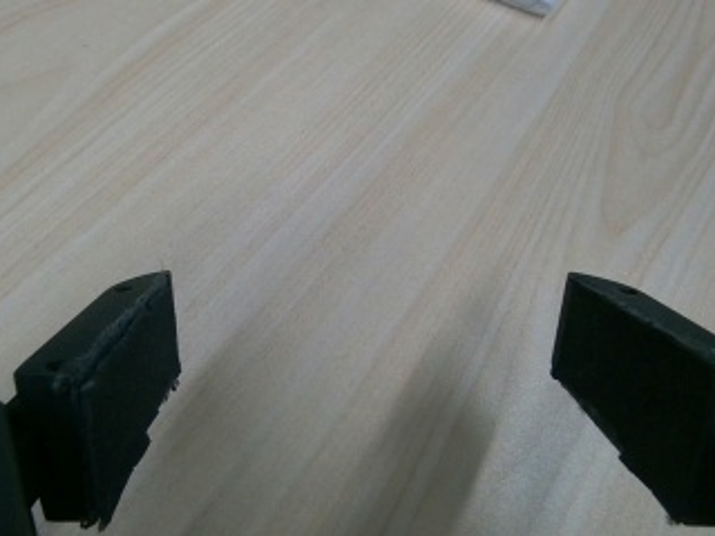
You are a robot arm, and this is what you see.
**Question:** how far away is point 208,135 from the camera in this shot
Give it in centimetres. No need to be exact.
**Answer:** Approximately 14 centimetres.

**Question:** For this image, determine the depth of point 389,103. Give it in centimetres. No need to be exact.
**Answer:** Approximately 16 centimetres.

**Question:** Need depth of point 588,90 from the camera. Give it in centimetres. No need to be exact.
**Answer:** Approximately 18 centimetres.

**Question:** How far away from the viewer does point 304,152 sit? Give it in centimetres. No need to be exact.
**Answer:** Approximately 15 centimetres.

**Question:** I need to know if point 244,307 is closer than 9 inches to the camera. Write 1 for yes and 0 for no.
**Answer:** 1

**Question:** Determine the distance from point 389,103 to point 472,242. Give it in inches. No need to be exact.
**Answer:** Approximately 2 inches.

